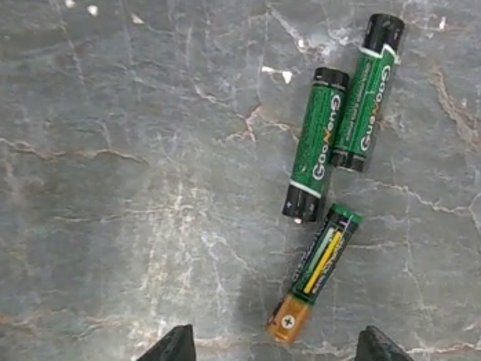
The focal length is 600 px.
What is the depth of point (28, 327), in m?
0.19
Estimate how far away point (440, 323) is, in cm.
17.7
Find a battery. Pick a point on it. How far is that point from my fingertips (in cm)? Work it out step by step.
Where the fingertips would meet: pixel (275, 337), depth ≈ 15.0 cm
Battery: pixel (385, 31), depth ≈ 16.0 cm
Forward = object depth − fingertip depth = 16.0 − 15.0 = 1.0 cm
Right of the fingertips ≈ 2.9 cm
Down from the fingertips ≈ -8.1 cm
Distance = √(forward² + right² + down²) = √(1.0² + 2.9² + (-8.1)²) = 8.7 cm
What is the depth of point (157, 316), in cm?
18.4
